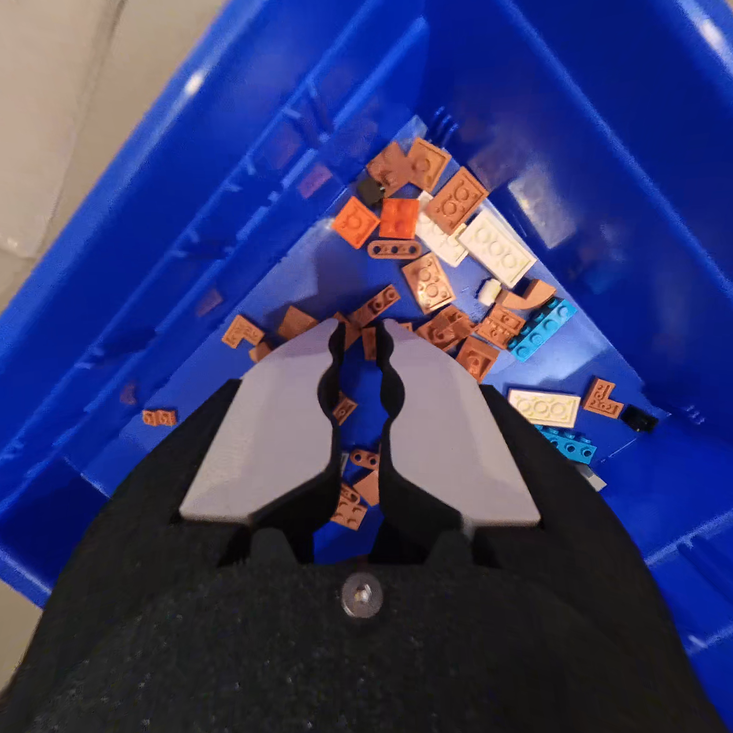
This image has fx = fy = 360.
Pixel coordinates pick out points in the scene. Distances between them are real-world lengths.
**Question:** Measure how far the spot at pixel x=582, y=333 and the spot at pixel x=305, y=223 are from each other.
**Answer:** Approx. 0.136m

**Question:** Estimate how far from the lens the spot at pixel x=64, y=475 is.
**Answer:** Approx. 0.187m

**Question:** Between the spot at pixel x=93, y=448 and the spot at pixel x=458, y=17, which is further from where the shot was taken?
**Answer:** The spot at pixel x=93, y=448

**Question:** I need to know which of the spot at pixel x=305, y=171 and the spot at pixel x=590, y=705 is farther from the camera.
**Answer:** The spot at pixel x=305, y=171

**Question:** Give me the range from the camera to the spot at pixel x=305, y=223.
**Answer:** Approx. 0.149m

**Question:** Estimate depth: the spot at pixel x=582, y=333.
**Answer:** Approx. 0.165m

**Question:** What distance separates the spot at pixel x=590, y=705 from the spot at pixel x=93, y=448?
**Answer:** Approx. 0.220m

